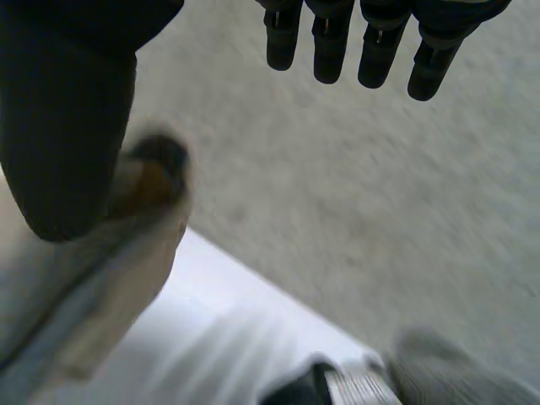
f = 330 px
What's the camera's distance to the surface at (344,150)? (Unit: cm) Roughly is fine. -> roughly 52 centimetres
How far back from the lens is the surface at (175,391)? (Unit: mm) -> roughly 275 millimetres
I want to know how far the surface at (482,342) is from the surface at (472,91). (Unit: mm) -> roughly 372 millimetres
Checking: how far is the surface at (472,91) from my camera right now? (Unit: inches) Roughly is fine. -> roughly 19 inches
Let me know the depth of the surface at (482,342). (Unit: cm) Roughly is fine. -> roughly 50 centimetres
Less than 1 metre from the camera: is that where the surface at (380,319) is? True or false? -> true
